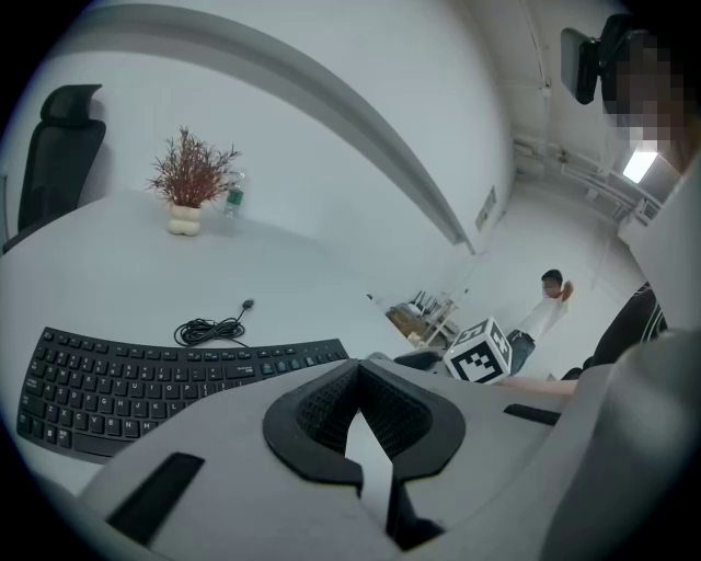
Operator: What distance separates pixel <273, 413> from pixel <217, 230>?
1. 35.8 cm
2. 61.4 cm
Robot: 2. 61.4 cm
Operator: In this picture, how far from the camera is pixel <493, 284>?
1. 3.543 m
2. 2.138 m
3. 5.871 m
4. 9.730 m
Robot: 2. 2.138 m
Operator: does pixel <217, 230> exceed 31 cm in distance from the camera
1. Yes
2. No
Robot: 1. Yes
